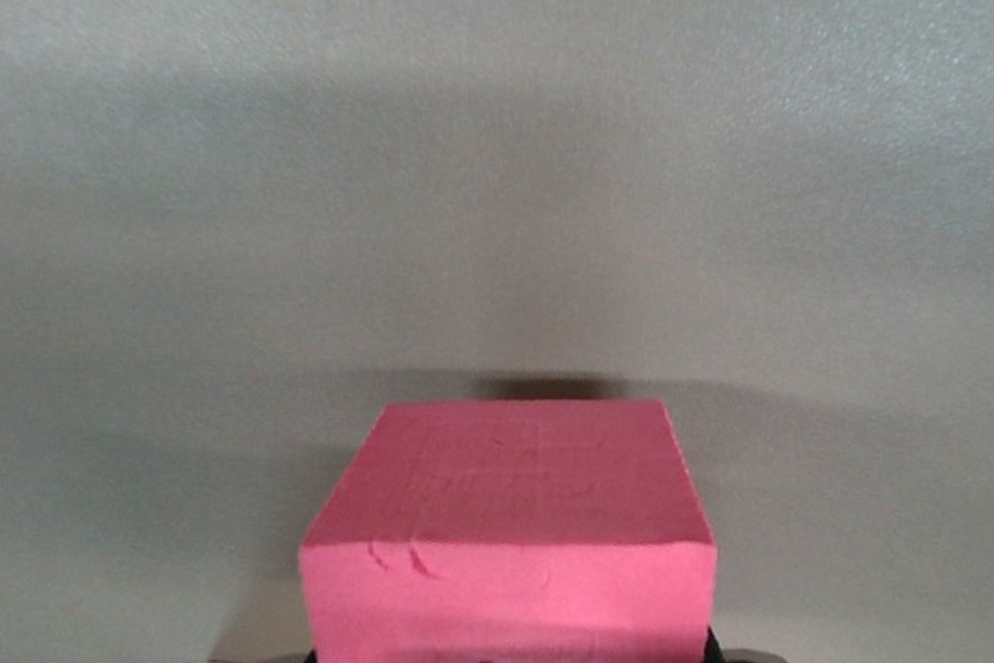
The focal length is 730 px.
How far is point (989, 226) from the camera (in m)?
0.17
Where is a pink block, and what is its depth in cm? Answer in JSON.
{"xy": [507, 556], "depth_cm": 10.6}
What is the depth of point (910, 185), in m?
0.17
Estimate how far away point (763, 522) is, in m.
0.20
